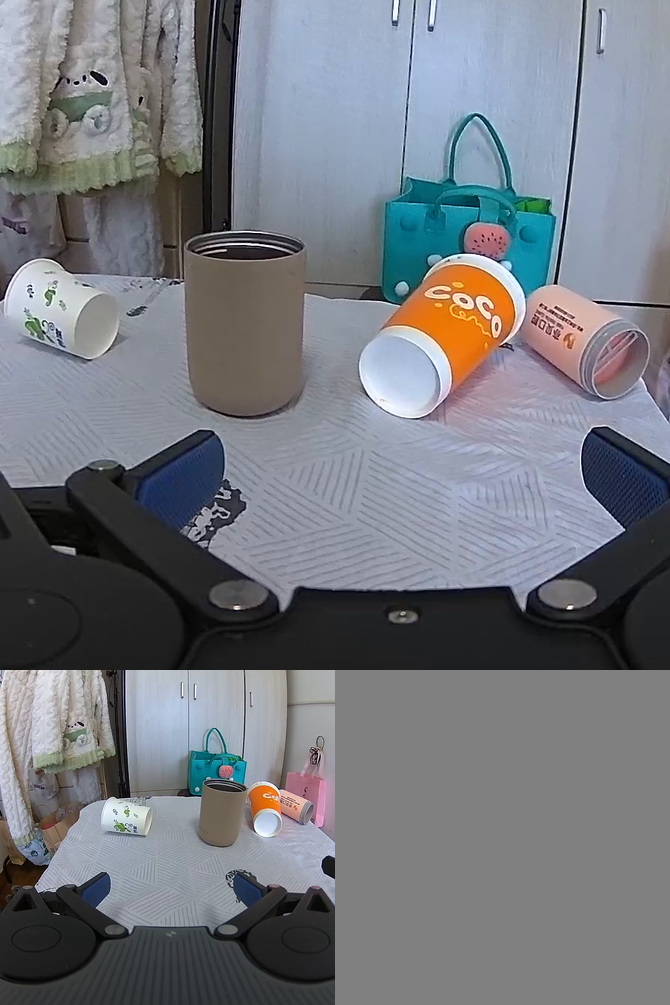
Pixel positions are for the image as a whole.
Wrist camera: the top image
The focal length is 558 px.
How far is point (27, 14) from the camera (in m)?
0.571
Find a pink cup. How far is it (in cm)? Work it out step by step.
Position in the image: (587, 339)
Edges: (563, 373), (602, 306)
Span in the image = √((602 − 563)² + (373 − 306)²) = 78 px
Physical span ≈ 5.9 cm
Depth = focal length × physical span ÷ span in the image = 558 × 5.9 ÷ 78 = 42.2 cm
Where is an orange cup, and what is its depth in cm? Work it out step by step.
Position in the image: (445, 334)
Edges: (406, 299), (476, 370)
Span in the image = √((476 − 406)² + (370 − 299)²) = 100 px
Physical span ≈ 6.6 cm
Depth = focal length × physical span ÷ span in the image = 558 × 6.6 ÷ 100 = 36.8 cm
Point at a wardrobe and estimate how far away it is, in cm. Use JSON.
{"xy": [470, 50], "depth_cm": 100.8}
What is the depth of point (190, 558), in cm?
6.1
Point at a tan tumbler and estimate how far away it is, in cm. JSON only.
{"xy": [246, 323], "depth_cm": 30.5}
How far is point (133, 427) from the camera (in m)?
0.303
